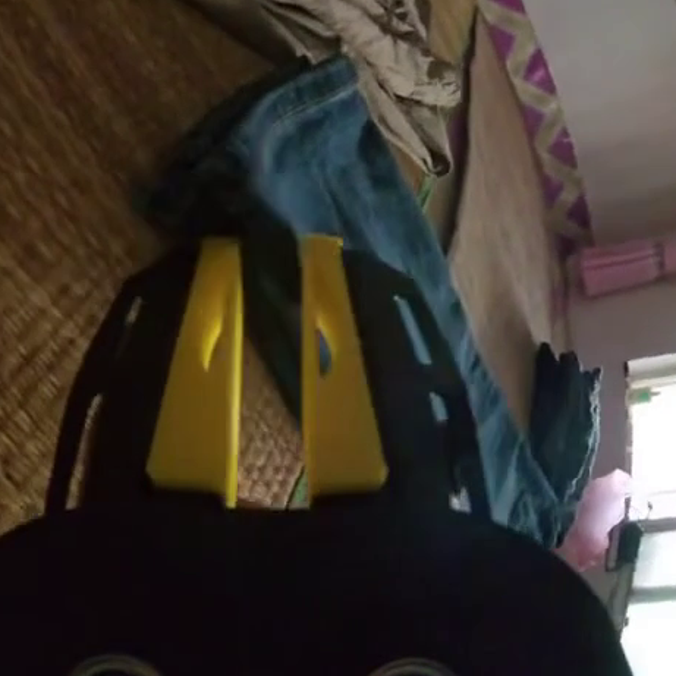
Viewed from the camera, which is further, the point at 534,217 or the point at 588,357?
the point at 588,357

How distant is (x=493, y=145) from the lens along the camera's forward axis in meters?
0.86

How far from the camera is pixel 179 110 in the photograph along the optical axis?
0.17 metres

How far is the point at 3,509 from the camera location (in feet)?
0.36

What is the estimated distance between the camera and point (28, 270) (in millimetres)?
120

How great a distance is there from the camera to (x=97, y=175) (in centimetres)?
13.8

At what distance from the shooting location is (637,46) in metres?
1.25

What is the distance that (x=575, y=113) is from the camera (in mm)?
1599

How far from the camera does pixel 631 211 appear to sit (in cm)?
188.5

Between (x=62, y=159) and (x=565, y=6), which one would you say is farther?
(x=565, y=6)

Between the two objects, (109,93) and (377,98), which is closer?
(109,93)

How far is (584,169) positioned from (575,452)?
1605 millimetres

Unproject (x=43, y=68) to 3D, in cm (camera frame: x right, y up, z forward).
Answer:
(-11.6, 10.0, 11.2)

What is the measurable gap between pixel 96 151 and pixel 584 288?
2.26 meters

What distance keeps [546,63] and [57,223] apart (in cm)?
202.5

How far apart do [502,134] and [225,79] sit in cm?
104.7

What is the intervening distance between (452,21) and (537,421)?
0.91 meters

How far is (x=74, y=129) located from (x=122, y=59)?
0.05 m

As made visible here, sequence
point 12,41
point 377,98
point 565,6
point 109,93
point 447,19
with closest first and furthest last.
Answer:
point 12,41
point 109,93
point 377,98
point 447,19
point 565,6

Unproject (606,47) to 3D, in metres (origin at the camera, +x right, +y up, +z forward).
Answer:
(1.227, 1.140, 1.307)

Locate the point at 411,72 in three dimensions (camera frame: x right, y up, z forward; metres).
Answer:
(0.074, 0.233, 0.322)

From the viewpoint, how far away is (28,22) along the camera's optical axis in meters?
0.10

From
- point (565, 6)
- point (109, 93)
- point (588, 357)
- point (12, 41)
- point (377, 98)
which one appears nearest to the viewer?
point (12, 41)
